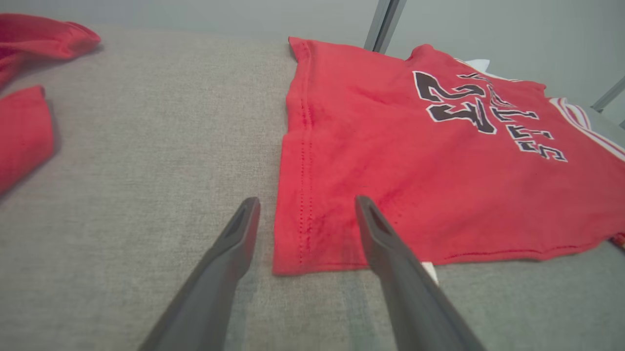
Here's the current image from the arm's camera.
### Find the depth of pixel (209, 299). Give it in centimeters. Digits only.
6.3

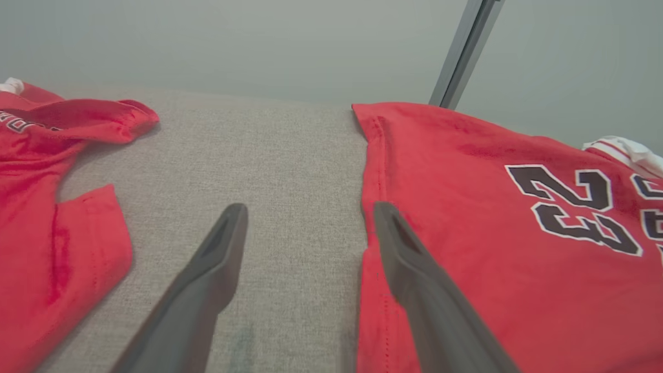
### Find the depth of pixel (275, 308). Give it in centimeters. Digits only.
16.1

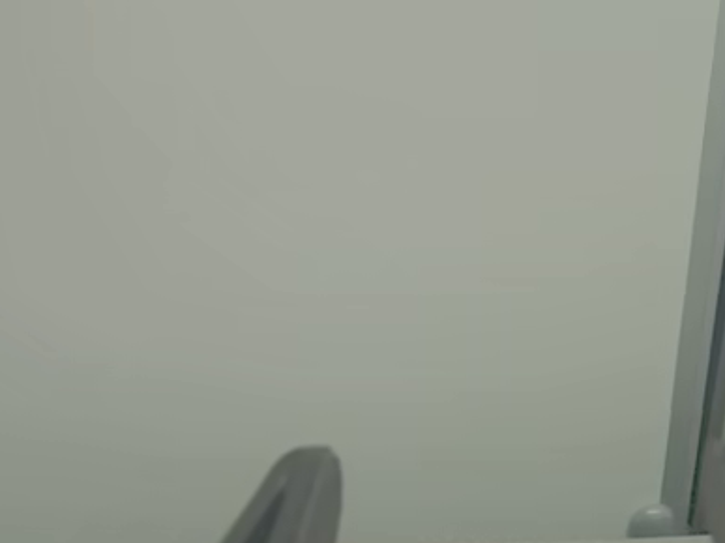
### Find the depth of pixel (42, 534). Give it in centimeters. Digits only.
70.1

